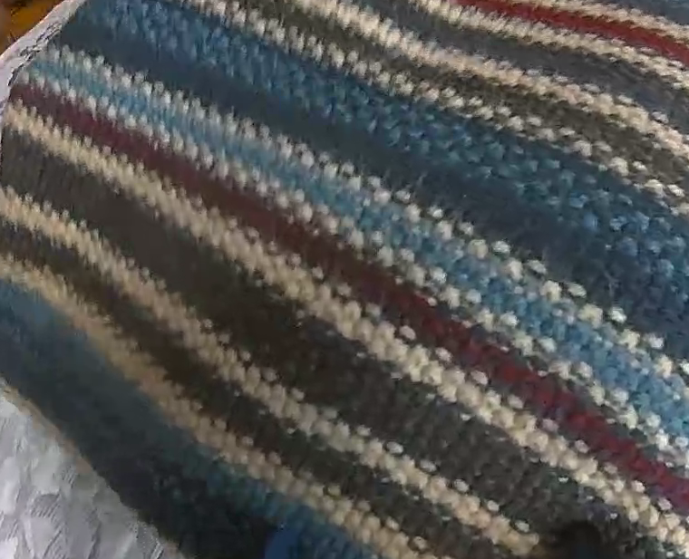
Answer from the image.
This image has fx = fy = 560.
The point at x=438, y=284 and the sweater at x=387, y=275 sit about 1 centimetre from each other.
The point at x=227, y=115 and the point at x=494, y=320 sit about 8 centimetres from each other.
The point at x=526, y=187 and the point at x=370, y=236 sit about 3 centimetres from each other.
The point at x=230, y=290 and the point at x=476, y=402 sit about 6 centimetres from each other.
Of the two, the point at x=227, y=115 and the point at x=438, y=284, the one nearest the camera is the point at x=438, y=284.
From the viewpoint of this photo, the sweater at x=387, y=275 is 11 centimetres away.
For the point at x=476, y=402 versus the point at x=230, y=290, closer to the camera is the point at x=476, y=402.
The z-distance from the camera to the point at x=494, y=320 is 11 centimetres.
